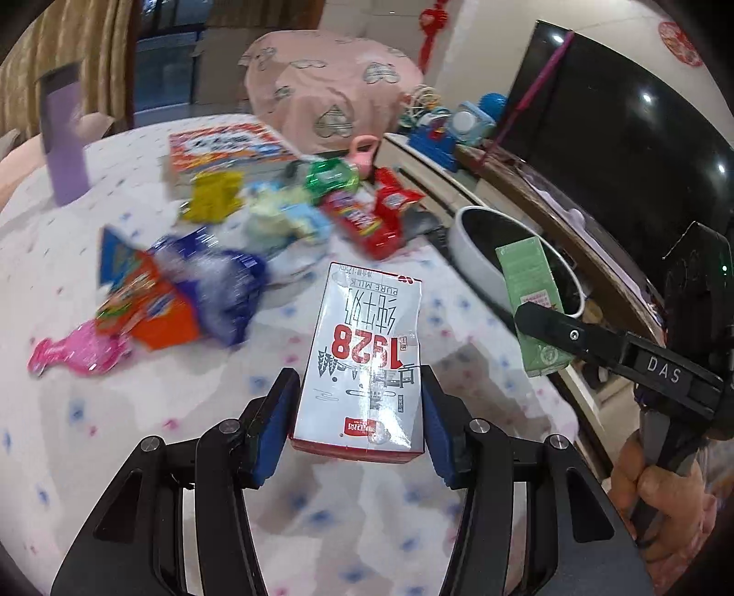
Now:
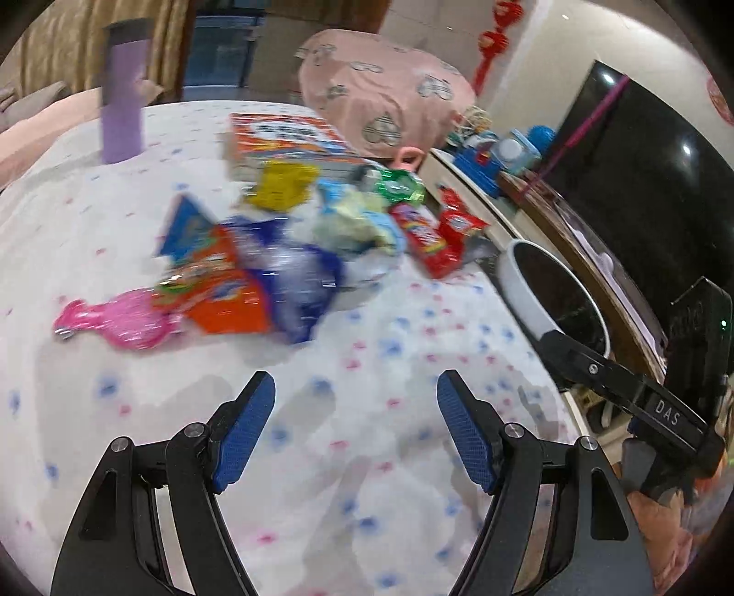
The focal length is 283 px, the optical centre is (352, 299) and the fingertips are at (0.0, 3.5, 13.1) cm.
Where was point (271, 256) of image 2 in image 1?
[192, 266]
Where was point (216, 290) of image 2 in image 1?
[152, 308]
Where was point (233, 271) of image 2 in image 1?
[158, 287]
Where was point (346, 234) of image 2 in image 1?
[267, 232]
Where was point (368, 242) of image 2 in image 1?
[290, 236]
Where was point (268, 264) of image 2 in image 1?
[190, 275]
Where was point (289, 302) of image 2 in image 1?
[212, 307]
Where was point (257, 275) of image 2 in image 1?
[181, 287]
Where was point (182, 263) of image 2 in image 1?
[117, 288]
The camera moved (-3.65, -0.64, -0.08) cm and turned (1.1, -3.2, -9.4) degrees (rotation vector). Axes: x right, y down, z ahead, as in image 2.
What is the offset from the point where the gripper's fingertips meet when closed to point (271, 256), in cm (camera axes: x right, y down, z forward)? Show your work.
In image 1: (192, 266)
Lens distortion: too large to triangulate
Estimated depth ≈ 15.4 cm
Right of the camera ≈ -4.6 cm
Down from the camera ≈ -2.5 cm
Offset = (right, down, depth) - fingertips = (-4.6, -2.5, 15.4) - (0.0, 3.5, 13.1) = (-4.6, -6.0, 2.3) cm
Would the fingertips close on that exact spot? no
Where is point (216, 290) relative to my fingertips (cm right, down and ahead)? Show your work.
In image 1: (152, 308)
Lens distortion: too large to triangulate
Estimated depth ≈ 14.4 cm
Right of the camera ≈ -7.5 cm
Down from the camera ≈ -0.5 cm
Offset = (right, down, depth) - fingertips = (-7.5, -0.5, 14.4) - (0.0, 3.5, 13.1) = (-7.5, -4.0, 1.3) cm
Would the fingertips close on that exact spot? no
